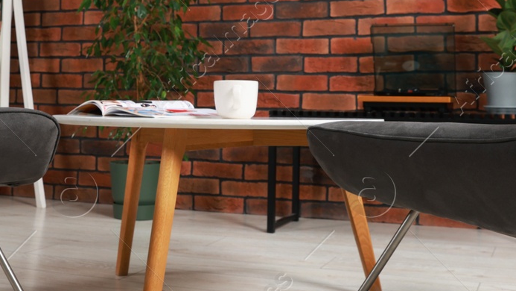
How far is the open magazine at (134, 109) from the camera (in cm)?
148.4
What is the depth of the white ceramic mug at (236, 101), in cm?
147.7
